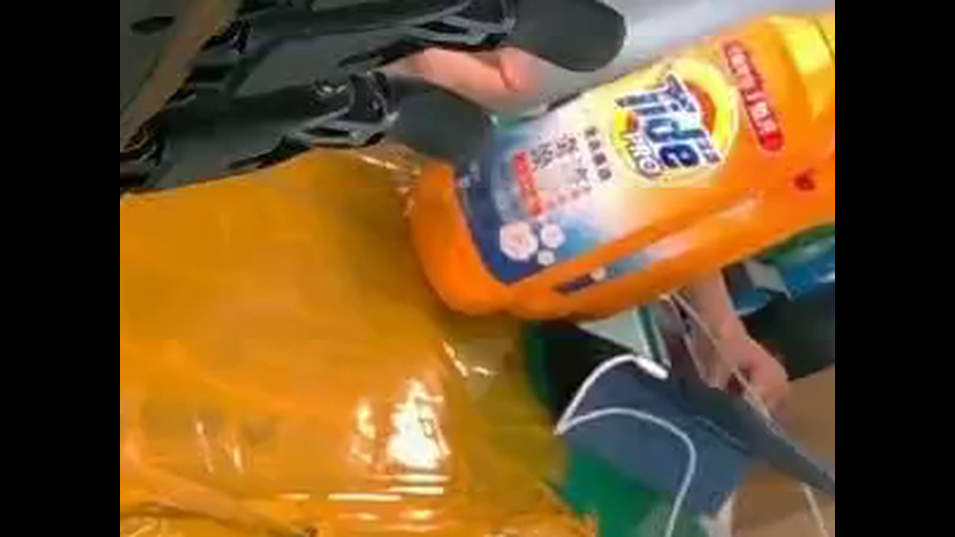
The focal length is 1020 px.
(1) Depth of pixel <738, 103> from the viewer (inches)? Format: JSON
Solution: {"answer_in": 17.7}
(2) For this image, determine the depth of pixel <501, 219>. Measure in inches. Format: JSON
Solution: {"answer_in": 18.6}
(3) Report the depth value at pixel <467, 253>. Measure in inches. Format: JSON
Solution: {"answer_in": 18.8}
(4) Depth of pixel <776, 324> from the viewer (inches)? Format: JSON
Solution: {"answer_in": 71.8}
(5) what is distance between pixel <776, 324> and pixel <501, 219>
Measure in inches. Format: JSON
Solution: {"answer_in": 57.5}
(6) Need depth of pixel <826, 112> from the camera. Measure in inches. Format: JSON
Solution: {"answer_in": 17.6}
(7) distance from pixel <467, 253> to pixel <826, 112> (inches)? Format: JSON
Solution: {"answer_in": 6.9}
